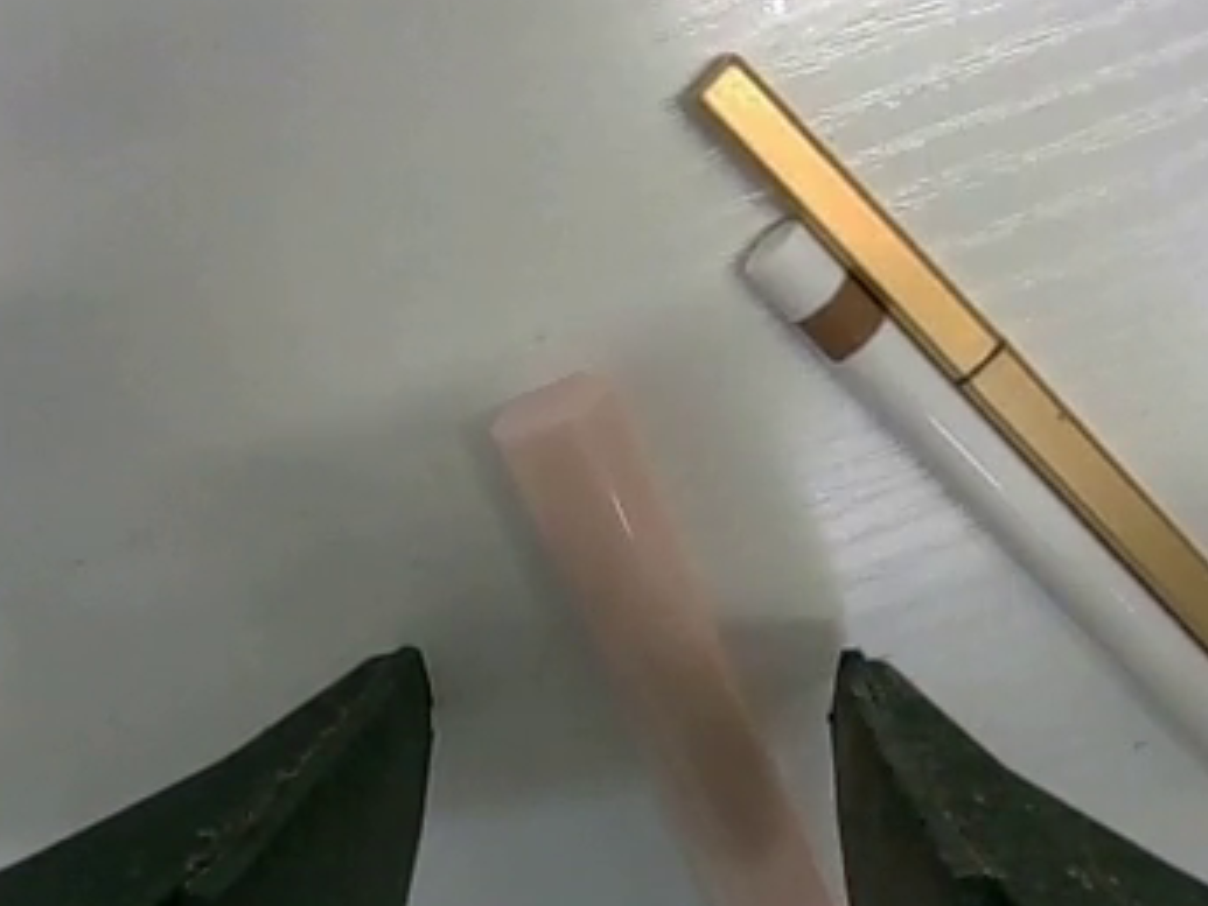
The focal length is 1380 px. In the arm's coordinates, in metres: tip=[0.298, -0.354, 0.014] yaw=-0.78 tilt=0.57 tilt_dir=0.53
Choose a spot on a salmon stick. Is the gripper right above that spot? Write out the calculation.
Salmon stick: at (681, 718)
Where the gripper would land: (623, 664)
Error right in the image: about 0.007 m
Error up in the image: about -0.007 m
Image right, in the arm's axes = (cos(yaw), sin(yaw)) = (cos(-0.78), sin(-0.78)) = (0.711, -0.703)
Image up, in the arm's axes = (-sin(yaw), cos(yaw)) = (0.703, 0.711)
Move = error right * image right + error up * image up = 0.007 * (0.711, -0.703) + (-0.007) * (0.703, 0.711) = (0.000, -0.010) m
New position = tip + move = (0.298, -0.354) + (0.000, -0.010) = (0.298, -0.364) m
Length of the move = sqrt(0.000^2 + (-0.010)^2) = 0.010 m
Lined up (within 0.02 m)? 0.010 < 0.02, so yes
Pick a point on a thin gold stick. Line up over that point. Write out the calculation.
Thin gold stick: at (1062, 453)
Where the gripper would land: (623, 664)
Error right in the image: about 0.047 m
Error up in the image: about 0.024 m
Image right, in the arm's axes = (cos(yaw), sin(yaw)) = (cos(-0.78), sin(-0.78)) = (0.711, -0.703)
Image up, in the arm's axes = (-sin(yaw), cos(yaw)) = (0.703, 0.711)
Move = error right * image right + error up * image up = 0.047 * (0.711, -0.703) + 0.024 * (0.703, 0.711) = (0.050, -0.016) m
New position = tip + move = (0.298, -0.354) + (0.050, -0.016) = (0.348, -0.370) m
Length of the move = sqrt(0.050^2 + (-0.016)^2) = 0.052 m
Lined up to begin with (within 0.02 m)? 0.052 >= 0.02, so no
